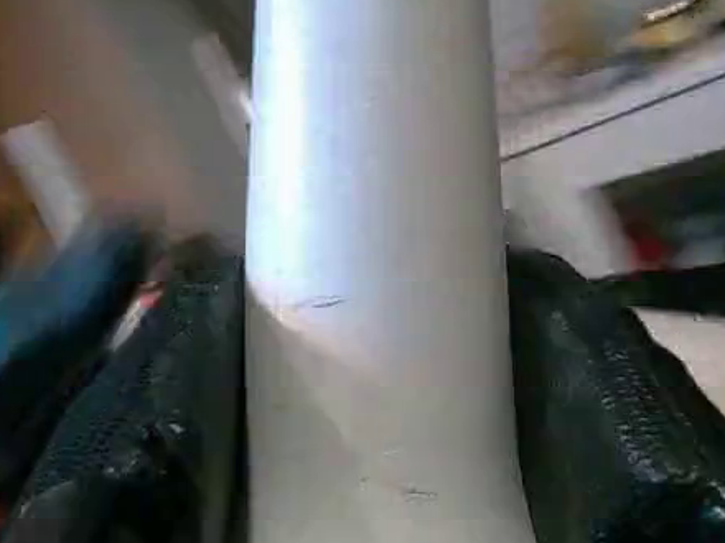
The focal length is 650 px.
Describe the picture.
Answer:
A smooth, pale cylindrical object with a few dark scuffs stands between two dark textured gripper fingers, with a blurred, cluttered room behind.
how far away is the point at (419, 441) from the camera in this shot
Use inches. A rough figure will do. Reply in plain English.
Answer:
3 inches.
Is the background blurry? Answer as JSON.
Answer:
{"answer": "yes"}
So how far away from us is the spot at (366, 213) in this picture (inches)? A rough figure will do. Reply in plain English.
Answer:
3 inches from the camera.
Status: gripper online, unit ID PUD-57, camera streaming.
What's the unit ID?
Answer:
PUD-57
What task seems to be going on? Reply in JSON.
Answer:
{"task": "gripping or moving a pale cylindrical object"}
